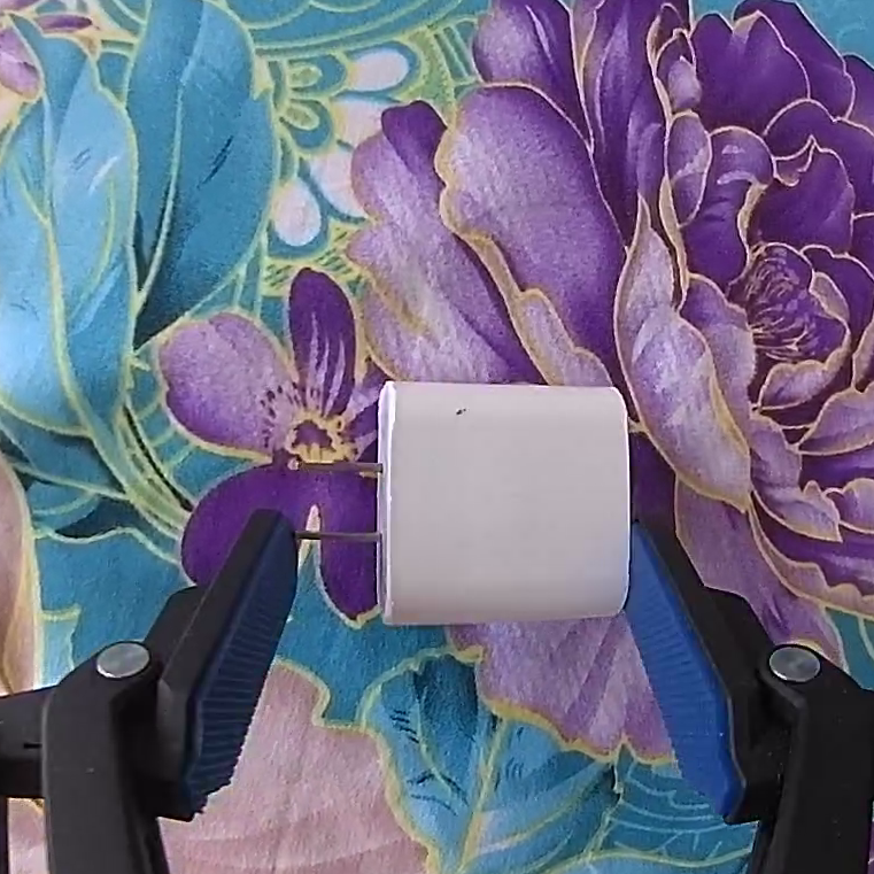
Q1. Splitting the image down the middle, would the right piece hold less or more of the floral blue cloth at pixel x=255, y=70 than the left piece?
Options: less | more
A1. less

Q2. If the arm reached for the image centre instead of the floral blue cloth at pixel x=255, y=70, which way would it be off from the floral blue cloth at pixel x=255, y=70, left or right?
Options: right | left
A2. right

